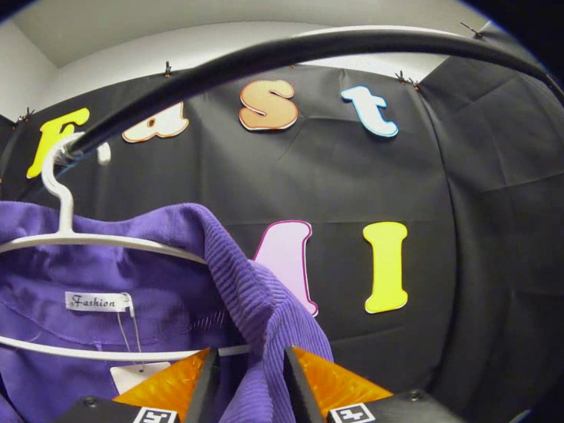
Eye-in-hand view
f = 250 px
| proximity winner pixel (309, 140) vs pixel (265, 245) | pixel (265, 245) |
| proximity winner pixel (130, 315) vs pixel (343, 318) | pixel (130, 315) |
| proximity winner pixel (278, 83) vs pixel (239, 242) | pixel (239, 242) |
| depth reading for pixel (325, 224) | 673 millimetres |
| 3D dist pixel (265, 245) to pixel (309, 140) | 391 millimetres |
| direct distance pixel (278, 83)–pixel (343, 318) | 895 millimetres |
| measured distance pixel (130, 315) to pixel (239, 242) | 479 millimetres |
